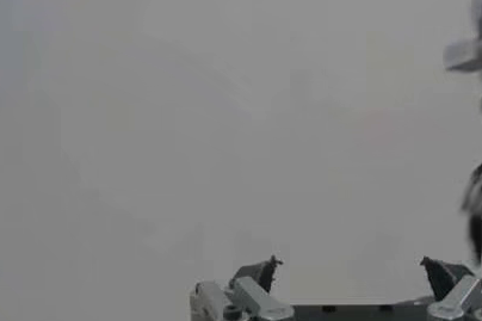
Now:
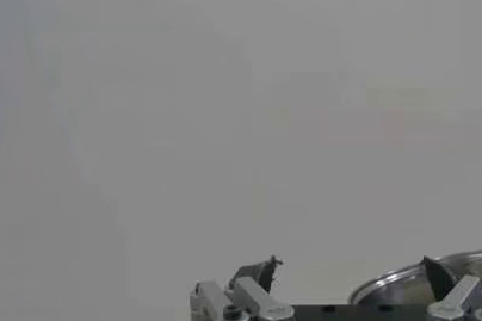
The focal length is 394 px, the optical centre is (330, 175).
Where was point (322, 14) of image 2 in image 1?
[307, 49]
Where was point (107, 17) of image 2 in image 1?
[90, 45]
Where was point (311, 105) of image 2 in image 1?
[294, 138]
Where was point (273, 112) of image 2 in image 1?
[255, 144]
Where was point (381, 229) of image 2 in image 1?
[360, 264]
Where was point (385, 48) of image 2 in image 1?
[368, 84]
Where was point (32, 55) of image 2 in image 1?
[9, 80]
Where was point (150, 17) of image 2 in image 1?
[134, 46]
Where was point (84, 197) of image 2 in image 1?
[55, 227]
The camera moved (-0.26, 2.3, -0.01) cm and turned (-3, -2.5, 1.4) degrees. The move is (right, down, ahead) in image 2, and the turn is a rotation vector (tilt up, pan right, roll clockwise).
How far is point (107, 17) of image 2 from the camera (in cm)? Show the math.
Match in image 1: (90, 45)
Lens distortion: small
With the camera's turn undone = (90, 45) rotated by (3, 2.5, -1.4) degrees = (106, 31)
Parallax in y = 31 - 17 = 14 px
Pixels from centre = 31 - 175 = -144 px
Depth = (focal length * move down - pixels from centre * move ahead) / parallax = (394 * 2.3 - (-144) * (-0.01)) / 14 = (906.2 - 1.44) / 14 = 904.76 / 14 = 64.6 cm
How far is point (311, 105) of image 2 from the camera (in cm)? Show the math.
Match in image 1: (294, 138)
Lens distortion: small
With the camera's turn undone = (294, 138) rotated by (3, 2.5, -1.4) degrees = (310, 118)
Parallax in y = 118 - 105 = 13 px
Pixels from centre = 118 - 175 = -57 px
Depth = (focal length * move down - pixels from centre * move ahead) / parallax = (394 * 2.3 - (-57) * (-0.01)) / 13 = (906.2 - 0.57) / 13 = 905.63 / 13 = 69.7 cm
